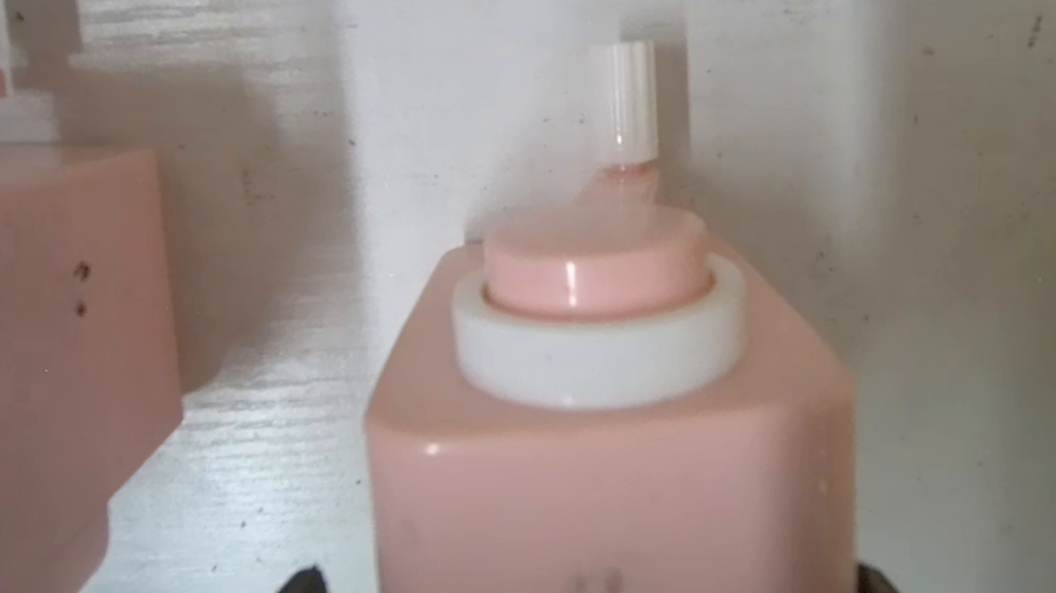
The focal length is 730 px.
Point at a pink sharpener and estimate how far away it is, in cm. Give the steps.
Position in the image: (606, 526)
Edge pixels: (370, 460), (854, 453)
Span in pixels = √((854 - 370)² + (460 - 453)²) = 484 px
Real span ≈ 5.0 cm
Depth = focal length × real span / span in pixels = 730 × 5.0 / 484 = 7.5 cm
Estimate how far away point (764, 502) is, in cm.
7.2
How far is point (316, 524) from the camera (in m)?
0.15
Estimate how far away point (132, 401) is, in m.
0.12
